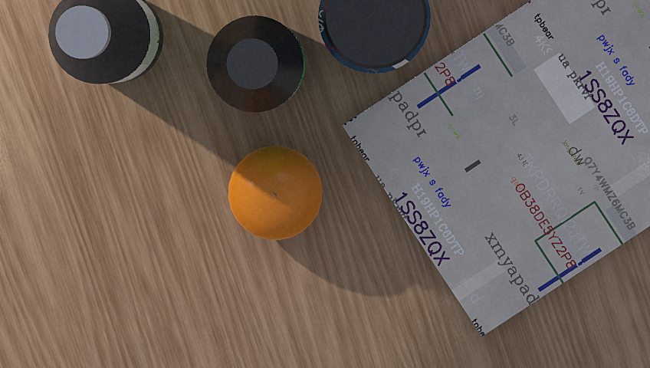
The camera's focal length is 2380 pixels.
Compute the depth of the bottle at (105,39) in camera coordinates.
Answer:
Around 1.34 m.
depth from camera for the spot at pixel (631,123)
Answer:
Around 1.57 m.
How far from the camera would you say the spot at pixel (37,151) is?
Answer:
Around 1.58 m.
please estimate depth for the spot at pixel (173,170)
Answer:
Around 1.58 m.
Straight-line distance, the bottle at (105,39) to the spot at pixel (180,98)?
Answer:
Around 0.24 m.
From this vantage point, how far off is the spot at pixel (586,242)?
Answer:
Around 1.57 m.
